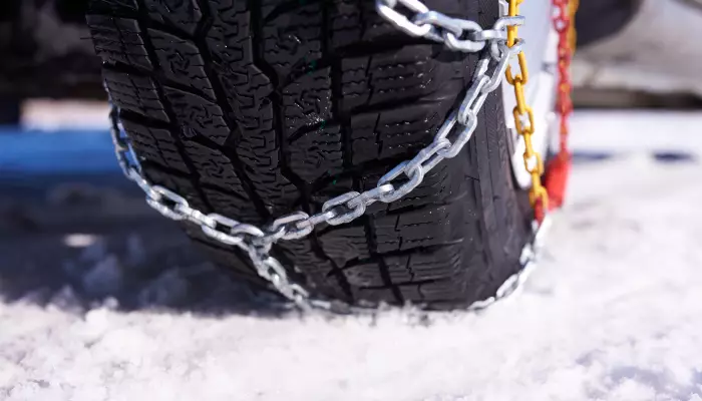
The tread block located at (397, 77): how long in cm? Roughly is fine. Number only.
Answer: 5
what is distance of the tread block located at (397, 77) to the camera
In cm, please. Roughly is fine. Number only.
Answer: 43
